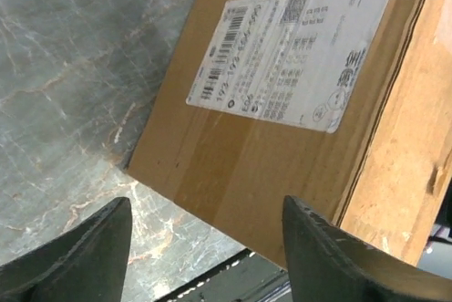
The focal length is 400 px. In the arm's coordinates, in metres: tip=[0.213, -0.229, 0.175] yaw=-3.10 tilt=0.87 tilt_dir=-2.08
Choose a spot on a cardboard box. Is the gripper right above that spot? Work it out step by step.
Cardboard box: pixel (318, 98)
Going straight down, the gripper lands at: (88, 147)
Offset right in the image ≈ 0.058 m
Offset up in the image ≈ 0.039 m
Image right, in the arm's axes = (cos(yaw), sin(yaw)) = (cos(-3.10), sin(-3.10)) = (-0.999, -0.042)
Image up, in the arm's axes = (-sin(yaw), cos(yaw)) = (0.042, -0.999)
Move = offset right × image right + offset up × image up = 0.058 × (-0.999, -0.042) + 0.039 × (0.042, -0.999) = (-0.056, -0.041) m
Target = tip + move = (0.213, -0.229) + (-0.056, -0.041) = (0.157, -0.270) m
Length of the move = √((-0.056)² + (-0.041)²) = 0.069 m
Lined up (within 0.02 m)? 0.069 ≥ 0.02, so no
